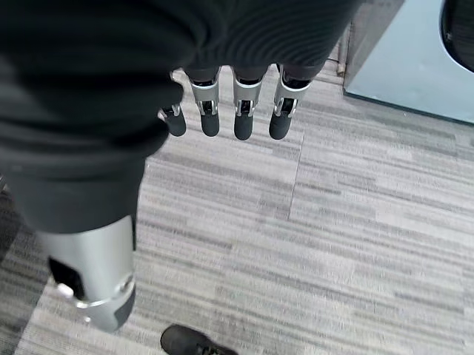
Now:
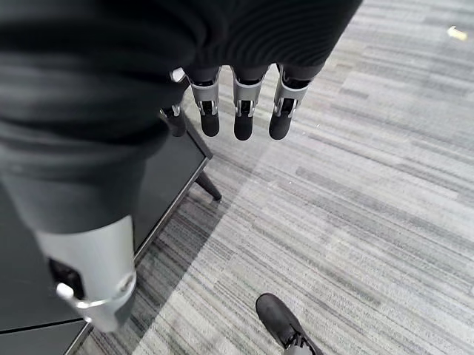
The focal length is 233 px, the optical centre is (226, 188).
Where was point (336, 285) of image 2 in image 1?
[198, 244]
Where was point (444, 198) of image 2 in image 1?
[266, 153]
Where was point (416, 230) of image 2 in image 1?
[250, 182]
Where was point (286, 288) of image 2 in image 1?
[157, 262]
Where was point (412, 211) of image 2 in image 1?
[246, 168]
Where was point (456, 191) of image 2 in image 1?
[273, 146]
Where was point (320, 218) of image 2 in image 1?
[178, 191]
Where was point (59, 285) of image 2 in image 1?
on the gripper
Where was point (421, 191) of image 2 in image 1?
[250, 151]
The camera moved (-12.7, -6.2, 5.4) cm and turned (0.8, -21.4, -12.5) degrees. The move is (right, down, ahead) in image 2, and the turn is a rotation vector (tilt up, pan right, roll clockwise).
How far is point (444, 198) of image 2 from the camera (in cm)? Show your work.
In image 1: (266, 153)
Lens distortion: small
Without the rotation = (266, 153) rotated by (-0.8, 21.4, 12.5) degrees = (374, 173)
Parallax in x = 374 − 444 = -70 px
Pixels from centre = 374 − 226 = 148 px
Depth = (focal length × move right − pixels from centre × move ahead) ÷ parallax = (233 × (-12.7) − 148 × 5.4) ÷ (-70) = (-2959.1 − 799.2) ÷ (-70) = -3758.3 ÷ (-70) = 53.7 cm
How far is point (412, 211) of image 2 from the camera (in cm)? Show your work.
In image 1: (246, 168)
Lens distortion: small
Without the rotation = (246, 168) rotated by (-0.8, 21.4, 12.5) degrees = (345, 185)
Parallax in x = 345 − 412 = -67 px
Pixels from centre = 345 − 226 = 119 px
Depth = (focal length × move right − pixels from centre × move ahead) ÷ parallax = (233 × (-12.7) − 119 × 5.4) ÷ (-67) = (-2959.1 − 642.6) ÷ (-67) = -3601.7 ÷ (-67) = 53.8 cm
